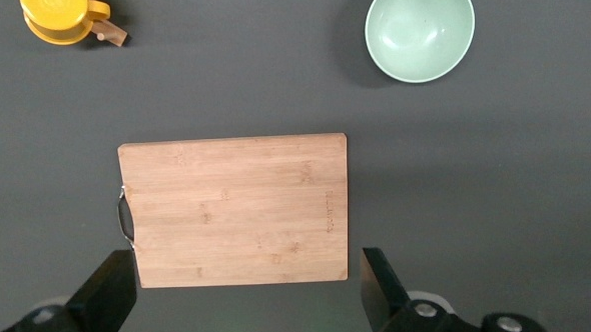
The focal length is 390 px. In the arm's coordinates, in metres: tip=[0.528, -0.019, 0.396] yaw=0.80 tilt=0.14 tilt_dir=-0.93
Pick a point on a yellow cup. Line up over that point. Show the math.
Yellow cup: pixel (57, 5)
Spot straight below the gripper: (272, 107)
Offset right in the picture: about -0.231 m
Offset up in the picture: about 0.138 m
Picture right, in the arm's axes = (cos(yaw), sin(yaw)) = (cos(0.80), sin(0.80)) = (0.697, 0.717)
Picture up, in the arm's axes = (-sin(yaw), cos(yaw)) = (-0.717, 0.697)
Move = offset right * picture right + offset up * picture up = -0.231 * (0.697, 0.717) + 0.138 * (-0.717, 0.697) = (-0.260, -0.069) m
Target = tip + move = (0.528, -0.019) + (-0.260, -0.069) = (0.268, -0.088) m
Length of the move = sqrt((-0.260)^2 + (-0.069)^2) = 0.269 m
Lined up before moving (within 0.02 m)? 0.269 >= 0.02, so no
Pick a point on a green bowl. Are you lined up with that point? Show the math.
Green bowl: pixel (420, 27)
Spot straight below the gripper: (272, 107)
Offset right in the picture: about 0.199 m
Offset up in the picture: about 0.108 m
Picture right, in the arm's axes = (cos(yaw), sin(yaw)) = (cos(0.80), sin(0.80)) = (0.697, 0.717)
Picture up, in the arm's axes = (-sin(yaw), cos(yaw)) = (-0.717, 0.697)
Move = offset right * picture right + offset up * picture up = 0.199 * (0.697, 0.717) + 0.108 * (-0.717, 0.697) = (0.061, 0.218) m
Target = tip + move = (0.528, -0.019) + (0.061, 0.218) = (0.589, 0.199) m
Length of the move = sqrt(0.061^2 + 0.218^2) = 0.226 m
Lined up (within 0.02 m)? 0.226 >= 0.02, so no
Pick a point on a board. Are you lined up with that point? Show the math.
Board: pixel (233, 209)
Spot straight below the gripper: (272, 107)
Offset right in the picture: about -0.060 m
Offset up in the picture: about -0.152 m
Picture right, in the arm's axes = (cos(yaw), sin(yaw)) = (cos(0.80), sin(0.80)) = (0.697, 0.717)
Picture up, in the arm's axes = (-sin(yaw), cos(yaw)) = (-0.717, 0.697)
Move = offset right * picture right + offset up * picture up = -0.060 * (0.697, 0.717) + (-0.152) * (-0.717, 0.697) = (0.067, -0.149) m
Target = tip + move = (0.528, -0.019) + (0.067, -0.149) = (0.595, -0.168) m
Length of the move = sqrt(0.067^2 + (-0.149)^2) = 0.163 m
Lined up (within 0.02 m)? 0.163 >= 0.02, so no
